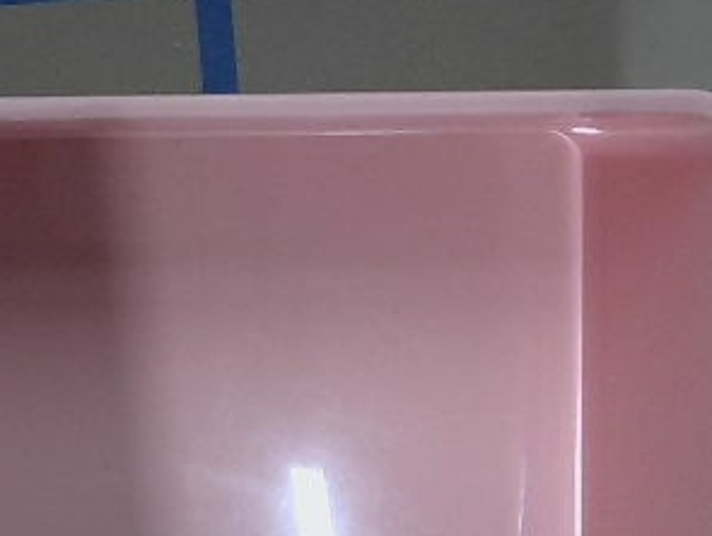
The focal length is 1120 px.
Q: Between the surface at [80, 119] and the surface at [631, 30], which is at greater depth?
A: The surface at [631, 30].
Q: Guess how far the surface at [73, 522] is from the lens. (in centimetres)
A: 32.5 cm.
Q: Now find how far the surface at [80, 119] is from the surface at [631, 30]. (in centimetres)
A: 16.9 cm.
